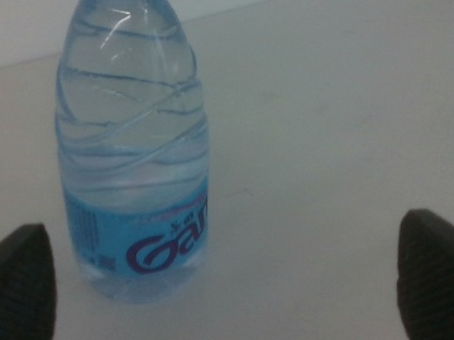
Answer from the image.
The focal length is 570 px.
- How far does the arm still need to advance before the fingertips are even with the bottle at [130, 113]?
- ~0.104 m.
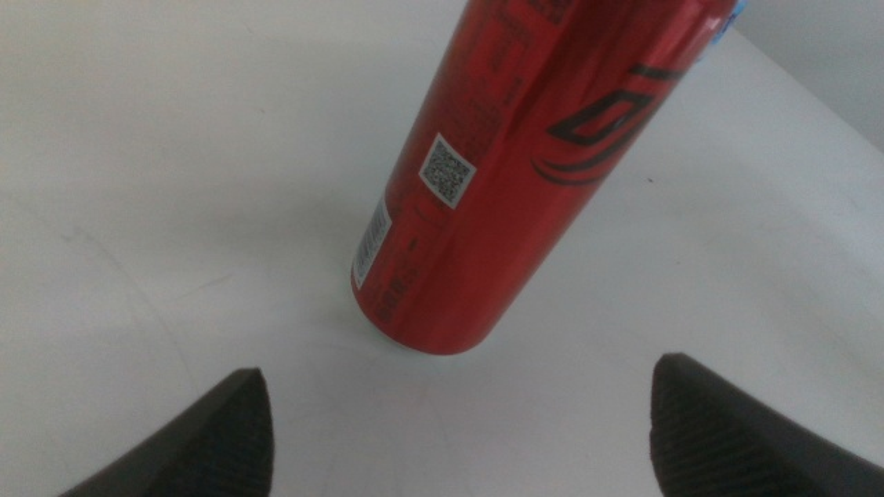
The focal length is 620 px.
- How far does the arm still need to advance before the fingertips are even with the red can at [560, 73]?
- ~0.050 m.
